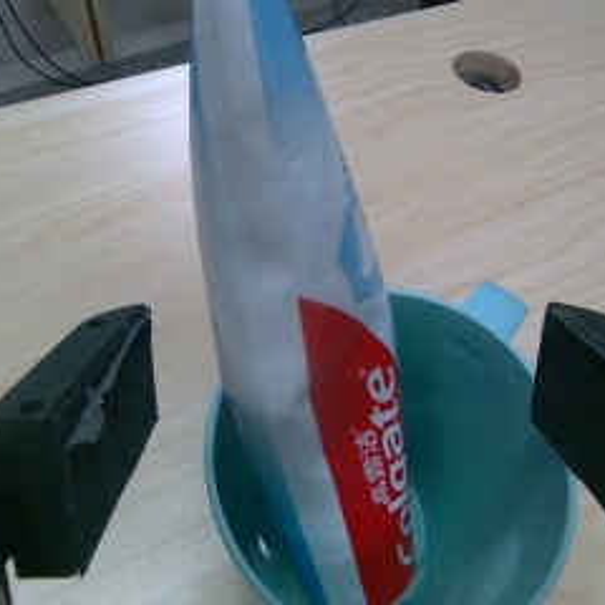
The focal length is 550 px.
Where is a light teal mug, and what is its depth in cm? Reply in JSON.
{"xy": [490, 477], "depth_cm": 15.7}
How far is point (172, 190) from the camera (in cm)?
30.0
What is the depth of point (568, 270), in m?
0.291
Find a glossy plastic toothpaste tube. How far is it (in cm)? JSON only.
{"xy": [301, 318], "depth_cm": 11.3}
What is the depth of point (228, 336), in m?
0.115
